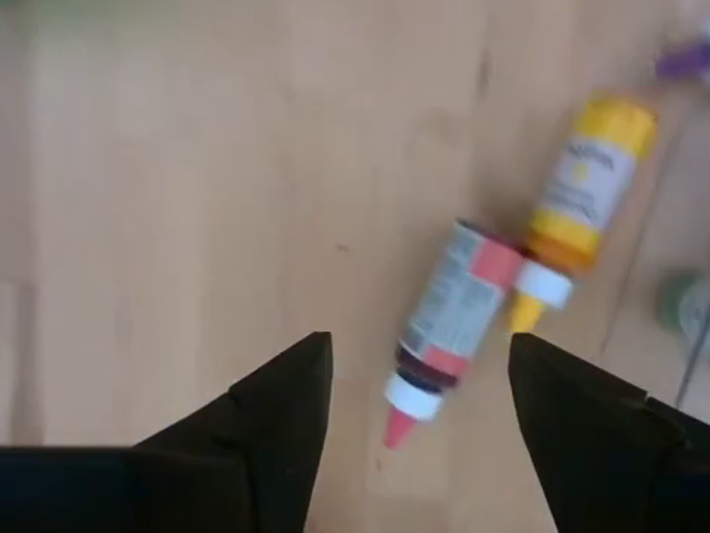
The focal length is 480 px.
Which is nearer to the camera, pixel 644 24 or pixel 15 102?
pixel 644 24

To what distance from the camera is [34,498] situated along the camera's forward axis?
0.037 metres

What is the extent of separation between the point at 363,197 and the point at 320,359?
172mm

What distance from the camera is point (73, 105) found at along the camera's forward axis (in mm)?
264

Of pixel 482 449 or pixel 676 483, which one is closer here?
pixel 676 483

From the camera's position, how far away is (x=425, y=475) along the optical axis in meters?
0.264

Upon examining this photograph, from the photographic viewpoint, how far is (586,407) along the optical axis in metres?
0.072

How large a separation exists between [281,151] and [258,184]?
2.1 cm

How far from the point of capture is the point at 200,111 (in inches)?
10.13

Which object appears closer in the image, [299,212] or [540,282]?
[540,282]

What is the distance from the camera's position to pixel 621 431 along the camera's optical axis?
0.207 feet

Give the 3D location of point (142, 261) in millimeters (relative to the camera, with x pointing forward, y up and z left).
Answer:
(268, 3, 117)

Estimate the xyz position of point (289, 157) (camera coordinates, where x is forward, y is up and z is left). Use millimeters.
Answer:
(255, 57, 35)

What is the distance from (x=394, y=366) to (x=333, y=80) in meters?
0.154

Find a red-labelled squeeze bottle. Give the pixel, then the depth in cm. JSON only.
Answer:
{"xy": [438, 329], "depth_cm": 22.0}

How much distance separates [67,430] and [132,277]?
0.100 metres

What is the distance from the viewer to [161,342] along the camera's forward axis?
27.2 cm

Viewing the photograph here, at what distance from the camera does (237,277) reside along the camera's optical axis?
0.264 m
